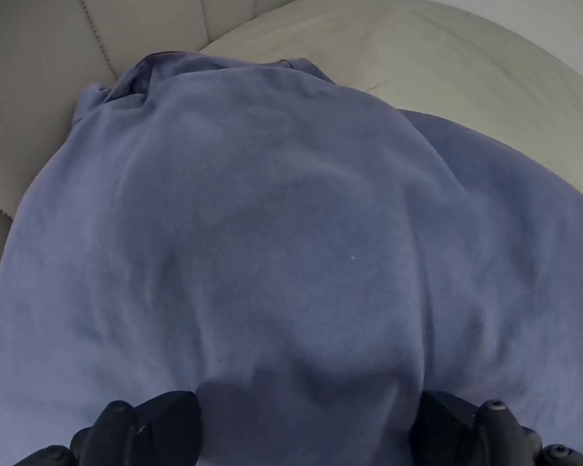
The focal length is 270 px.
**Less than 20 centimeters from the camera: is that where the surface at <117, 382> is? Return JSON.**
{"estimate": true}

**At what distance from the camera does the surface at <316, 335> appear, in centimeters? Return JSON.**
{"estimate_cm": 13.0}

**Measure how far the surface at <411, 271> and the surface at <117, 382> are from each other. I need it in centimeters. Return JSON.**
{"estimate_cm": 19.7}

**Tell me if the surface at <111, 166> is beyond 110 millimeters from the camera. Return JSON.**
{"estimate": true}

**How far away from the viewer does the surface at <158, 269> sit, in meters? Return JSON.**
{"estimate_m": 0.152}

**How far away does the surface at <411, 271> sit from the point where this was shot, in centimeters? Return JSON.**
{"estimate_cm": 13.7}

